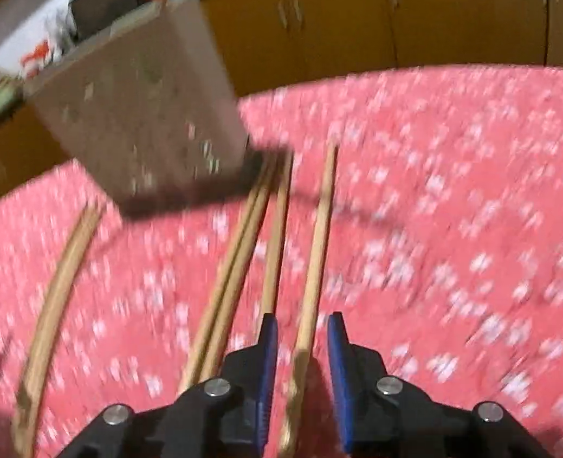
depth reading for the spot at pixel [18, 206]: 40.8 centimeters
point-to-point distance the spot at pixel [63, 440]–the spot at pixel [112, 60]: 23.2 centimeters
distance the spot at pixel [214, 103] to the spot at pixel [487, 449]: 20.8 centimeters
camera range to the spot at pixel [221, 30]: 112.1 centimeters
